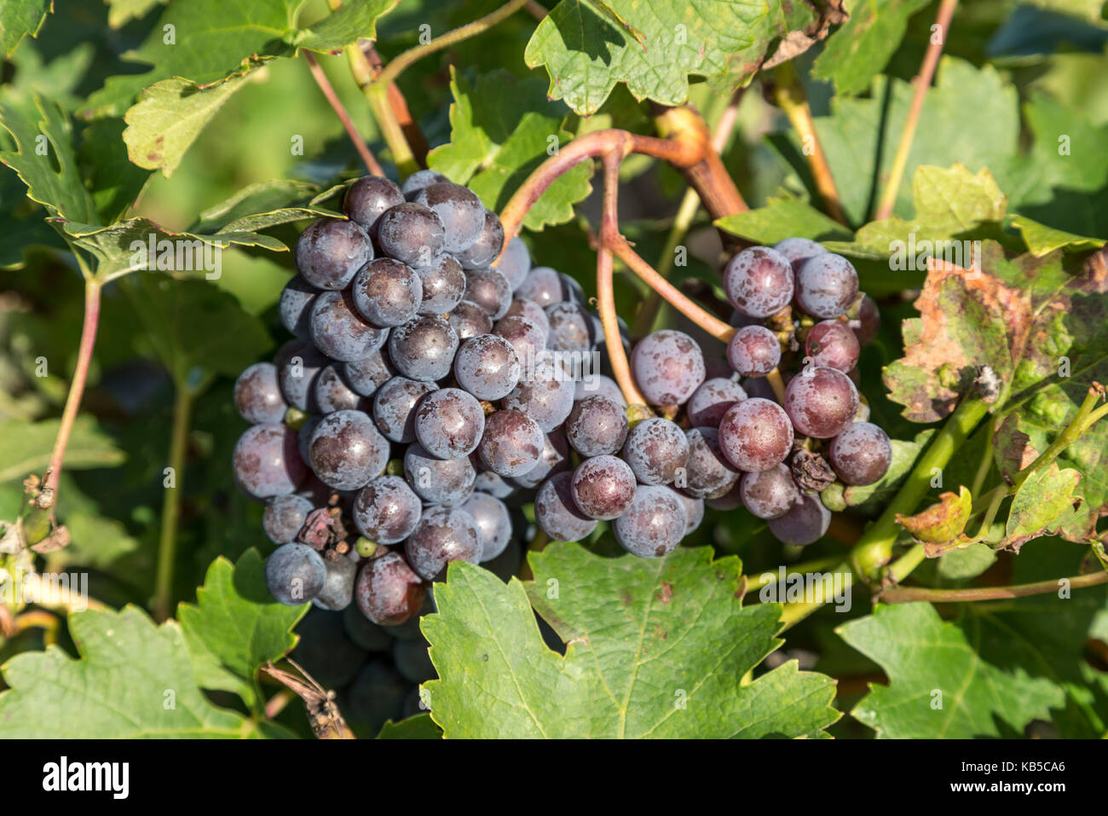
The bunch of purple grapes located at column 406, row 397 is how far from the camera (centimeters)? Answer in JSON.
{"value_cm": 24.2}
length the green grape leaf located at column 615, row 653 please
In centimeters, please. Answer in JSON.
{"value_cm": 7.9}
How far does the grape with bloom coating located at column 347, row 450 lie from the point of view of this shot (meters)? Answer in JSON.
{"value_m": 0.242}
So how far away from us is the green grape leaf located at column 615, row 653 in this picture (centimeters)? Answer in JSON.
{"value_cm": 25.9}
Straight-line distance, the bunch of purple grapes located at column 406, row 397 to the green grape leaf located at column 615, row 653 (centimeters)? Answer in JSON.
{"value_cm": 6.6}
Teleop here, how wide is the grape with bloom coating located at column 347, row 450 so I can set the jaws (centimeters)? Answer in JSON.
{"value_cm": 1.5}
